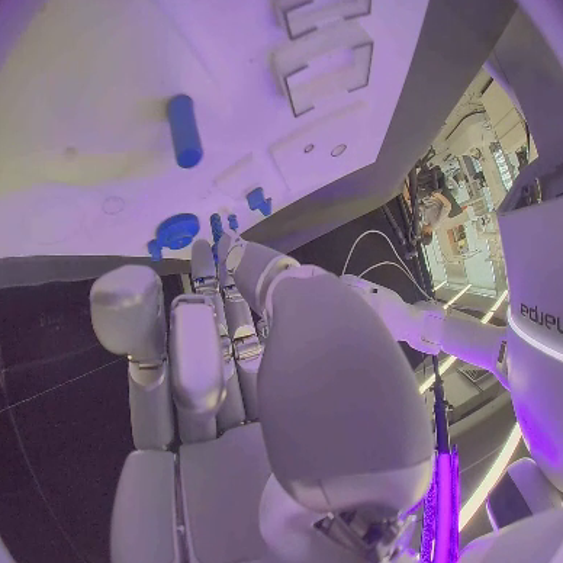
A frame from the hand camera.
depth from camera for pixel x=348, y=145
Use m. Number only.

0.235

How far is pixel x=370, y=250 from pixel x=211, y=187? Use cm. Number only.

66.5

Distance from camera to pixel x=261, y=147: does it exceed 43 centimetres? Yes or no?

No

